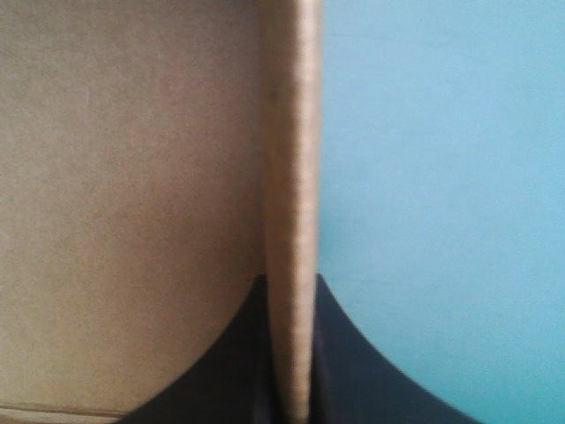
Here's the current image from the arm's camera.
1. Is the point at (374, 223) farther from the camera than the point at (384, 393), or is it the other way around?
point at (374, 223)
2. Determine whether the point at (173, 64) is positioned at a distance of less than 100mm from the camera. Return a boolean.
false
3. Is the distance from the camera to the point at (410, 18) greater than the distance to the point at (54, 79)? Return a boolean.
true
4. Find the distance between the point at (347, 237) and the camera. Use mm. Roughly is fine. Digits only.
221
